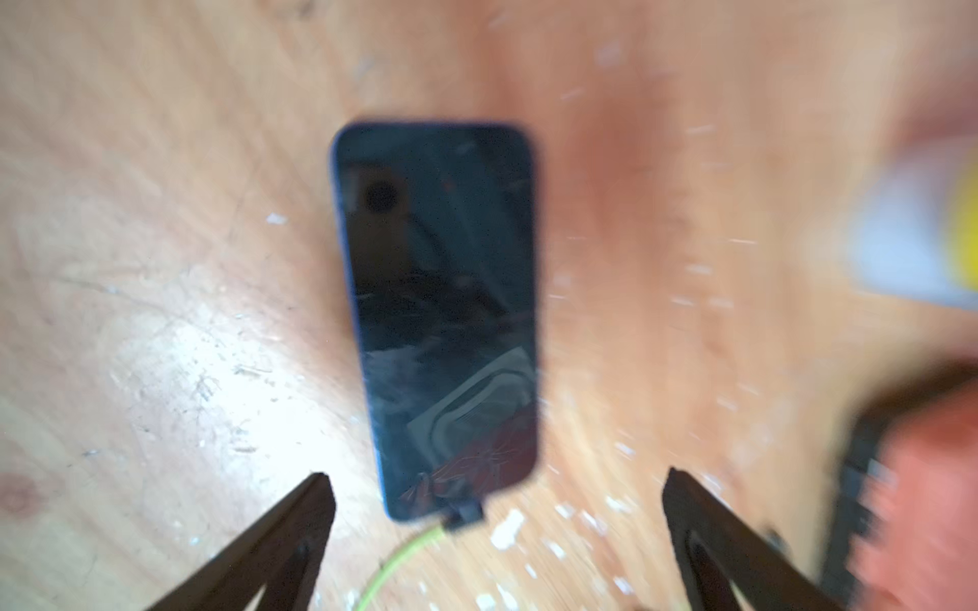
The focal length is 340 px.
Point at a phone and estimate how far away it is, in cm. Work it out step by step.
Location: (436, 185)
Endpoints: (430, 122), (452, 510)
Span in pixels = √((452 - 430)² + (510 - 122)²) = 389 px
Actual span ≈ 15.6 cm
Distance = focal length × actual span / span in pixels = 340 × 15.6 / 389 = 13.6 cm
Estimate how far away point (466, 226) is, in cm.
13.3
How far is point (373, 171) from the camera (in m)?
0.12
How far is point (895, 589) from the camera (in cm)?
23.7
